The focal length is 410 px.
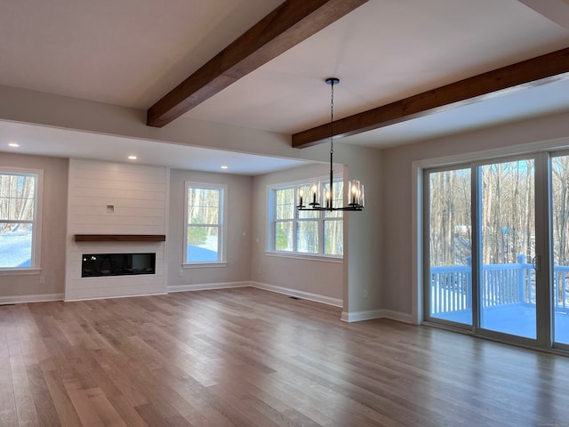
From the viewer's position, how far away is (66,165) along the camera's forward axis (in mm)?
7590

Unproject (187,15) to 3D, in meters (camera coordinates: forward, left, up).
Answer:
(2.55, 0.60, 1.22)

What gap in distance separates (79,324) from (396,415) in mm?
4447

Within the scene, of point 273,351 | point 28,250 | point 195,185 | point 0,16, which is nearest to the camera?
point 0,16

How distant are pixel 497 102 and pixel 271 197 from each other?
5.64m

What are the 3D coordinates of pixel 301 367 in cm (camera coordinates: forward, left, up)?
(390, -16, -146)

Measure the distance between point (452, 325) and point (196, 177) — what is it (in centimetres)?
582

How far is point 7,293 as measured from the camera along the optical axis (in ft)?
23.2

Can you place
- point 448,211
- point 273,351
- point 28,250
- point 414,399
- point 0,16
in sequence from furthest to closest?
point 28,250 → point 448,211 → point 273,351 → point 414,399 → point 0,16

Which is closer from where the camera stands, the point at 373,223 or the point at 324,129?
the point at 324,129

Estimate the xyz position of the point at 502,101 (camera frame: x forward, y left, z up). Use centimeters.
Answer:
(399, -211, 108)

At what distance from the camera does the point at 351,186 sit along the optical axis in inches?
156

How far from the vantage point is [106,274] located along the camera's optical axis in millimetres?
7750

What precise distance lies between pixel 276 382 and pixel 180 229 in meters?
5.69

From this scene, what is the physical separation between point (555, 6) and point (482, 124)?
9.82ft

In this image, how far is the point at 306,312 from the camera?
6543 mm

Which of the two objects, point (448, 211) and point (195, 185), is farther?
point (195, 185)

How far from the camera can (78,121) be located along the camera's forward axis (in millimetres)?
4164

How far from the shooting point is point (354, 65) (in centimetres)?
329

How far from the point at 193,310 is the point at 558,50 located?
574 cm

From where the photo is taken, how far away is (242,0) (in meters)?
2.39

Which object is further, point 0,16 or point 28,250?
point 28,250

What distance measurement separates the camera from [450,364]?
13.2ft
